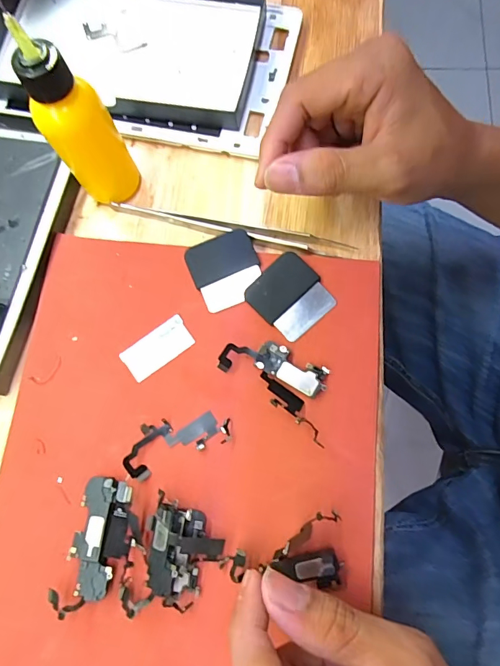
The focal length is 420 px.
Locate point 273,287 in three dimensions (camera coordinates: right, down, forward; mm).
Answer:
(14, -26, 236)

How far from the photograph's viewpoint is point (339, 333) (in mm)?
232

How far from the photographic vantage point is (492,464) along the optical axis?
0.379m

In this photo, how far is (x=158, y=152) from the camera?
27.2 cm

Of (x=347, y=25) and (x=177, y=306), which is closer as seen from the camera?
(x=177, y=306)

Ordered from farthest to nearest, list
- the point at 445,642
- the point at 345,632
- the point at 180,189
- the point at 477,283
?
the point at 477,283, the point at 445,642, the point at 180,189, the point at 345,632

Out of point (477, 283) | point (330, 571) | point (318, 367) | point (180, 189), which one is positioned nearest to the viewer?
point (330, 571)

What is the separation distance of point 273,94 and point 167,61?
7.7cm

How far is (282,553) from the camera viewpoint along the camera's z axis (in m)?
0.202

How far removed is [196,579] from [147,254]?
0.176 metres

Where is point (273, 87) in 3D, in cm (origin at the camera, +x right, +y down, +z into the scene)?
(1.6, -16.5, 27.7)

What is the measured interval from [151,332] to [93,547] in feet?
0.363

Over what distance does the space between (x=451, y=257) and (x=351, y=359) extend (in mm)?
240

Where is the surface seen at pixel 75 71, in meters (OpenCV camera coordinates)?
(-0.124, -0.185, 0.293)

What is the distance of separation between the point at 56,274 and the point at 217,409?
125 mm

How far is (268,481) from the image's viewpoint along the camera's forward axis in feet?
0.703

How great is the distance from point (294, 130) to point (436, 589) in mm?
343

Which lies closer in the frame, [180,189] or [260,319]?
[260,319]

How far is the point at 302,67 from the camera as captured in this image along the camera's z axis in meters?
0.286

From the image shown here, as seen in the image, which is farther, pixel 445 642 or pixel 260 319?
pixel 445 642

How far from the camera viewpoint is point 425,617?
308mm

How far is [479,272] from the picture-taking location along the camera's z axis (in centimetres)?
39.8

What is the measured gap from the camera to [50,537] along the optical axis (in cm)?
21.4
